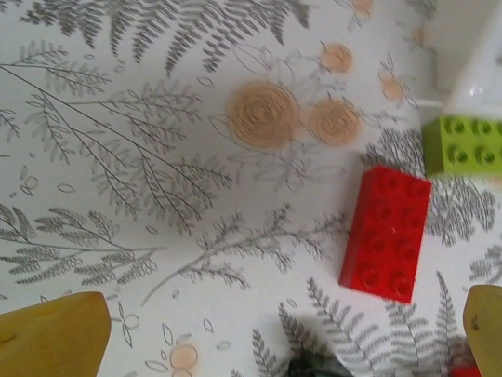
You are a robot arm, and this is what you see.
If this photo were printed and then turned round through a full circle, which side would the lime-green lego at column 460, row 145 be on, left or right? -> Right.
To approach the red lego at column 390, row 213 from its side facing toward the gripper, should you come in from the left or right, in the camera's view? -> Left.
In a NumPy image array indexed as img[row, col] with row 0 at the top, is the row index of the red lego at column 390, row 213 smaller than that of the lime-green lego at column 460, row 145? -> No.
